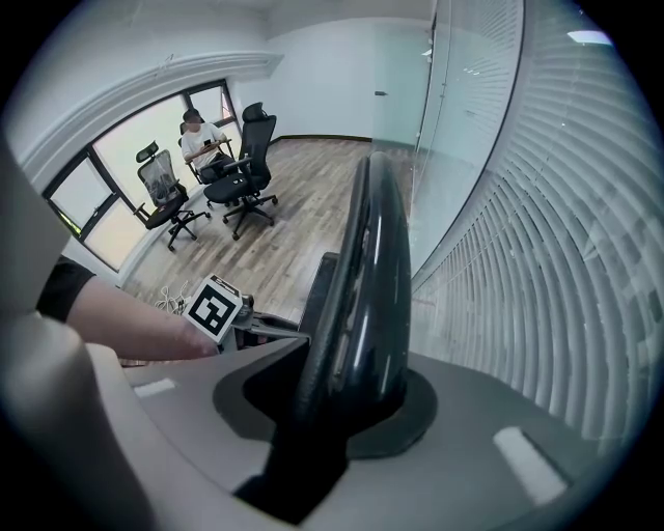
Of the wooden floor located at (296, 213) and the surface at (349, 147), the camera is farther from the surface at (349, 147).
The z-distance from the camera to the surface at (457, 185) is 0.46 meters.
Out of the surface at (431, 305) and the surface at (269, 282), the one further from the camera is the surface at (269, 282).
The direct distance between the surface at (457, 185) and the wooden floor located at (296, 213) works out to 1.43 meters.
Straight-line distance, the surface at (219, 267) to the surface at (349, 147): 3.04 meters.
The surface at (343, 184) is at a depth of 1.86 meters.
The distance from the camera to the surface at (219, 267) comes out to 1.29 meters.
The distance from the camera to the surface at (470, 255) is 0.36 meters.
